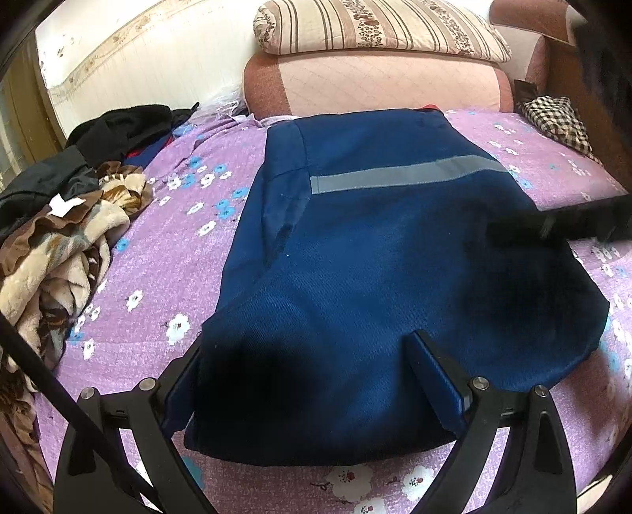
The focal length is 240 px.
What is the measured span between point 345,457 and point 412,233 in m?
0.124

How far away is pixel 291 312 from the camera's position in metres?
0.108

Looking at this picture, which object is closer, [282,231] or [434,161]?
[282,231]

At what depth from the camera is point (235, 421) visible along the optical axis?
87 mm

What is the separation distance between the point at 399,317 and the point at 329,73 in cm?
54.7

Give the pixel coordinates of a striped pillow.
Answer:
(379, 28)

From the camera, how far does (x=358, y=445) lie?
3.26 inches

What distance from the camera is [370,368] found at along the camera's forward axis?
0.321 feet

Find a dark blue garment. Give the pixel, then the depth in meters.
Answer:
(375, 257), 0.128 meters

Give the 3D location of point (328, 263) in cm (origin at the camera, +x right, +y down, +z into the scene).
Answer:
(0.7, 0.0, 12.6)

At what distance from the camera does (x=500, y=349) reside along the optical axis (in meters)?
0.090

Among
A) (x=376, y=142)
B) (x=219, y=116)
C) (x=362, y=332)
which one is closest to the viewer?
(x=362, y=332)

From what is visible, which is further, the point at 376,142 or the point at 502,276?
the point at 376,142

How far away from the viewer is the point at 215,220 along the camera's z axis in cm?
24.3

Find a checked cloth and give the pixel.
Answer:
(557,122)

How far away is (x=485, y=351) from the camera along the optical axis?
0.303 ft

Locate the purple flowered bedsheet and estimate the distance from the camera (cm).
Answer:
(166,253), 22.2 cm

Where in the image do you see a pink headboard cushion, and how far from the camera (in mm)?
[375, 82], 430 mm

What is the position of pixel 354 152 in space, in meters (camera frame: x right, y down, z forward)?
(0.036, -0.098, 0.197)

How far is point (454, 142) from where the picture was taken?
0.198 m

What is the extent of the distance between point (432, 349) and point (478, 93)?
0.718 m

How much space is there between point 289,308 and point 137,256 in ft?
0.766
